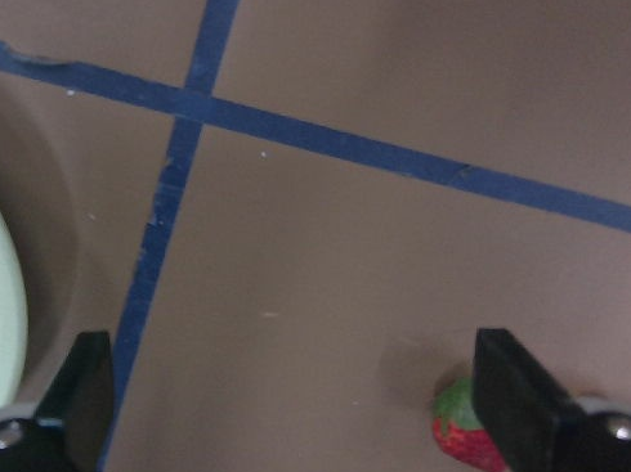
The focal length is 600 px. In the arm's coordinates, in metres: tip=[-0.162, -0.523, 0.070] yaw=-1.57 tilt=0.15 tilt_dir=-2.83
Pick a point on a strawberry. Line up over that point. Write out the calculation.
Strawberry: pixel (461, 436)
Going straight down, the gripper lands at: (273, 239)
Error right in the picture ≈ 0.070 m
Error up in the picture ≈ -0.074 m
Picture right, in the arm's axes = (cos(yaw), sin(yaw)) = (cos(-1.57), sin(-1.57)) = (0.001, -1.000)
Picture up, in the arm's axes = (-sin(yaw), cos(yaw)) = (1.000, 0.001)
Move = error right · picture right + error up · picture up = 0.070 · (0.001, -1.000) + (-0.074) · (1.000, 0.001) = (-0.074, -0.070) m
Goal = tip + move = (-0.162, -0.523) + (-0.074, -0.070) = (-0.236, -0.593) m
Distance to move = √((-0.074)² + (-0.070)²) = 0.102 m
Lined up already (within 0.02 m)? 0.102 ≥ 0.02, so no
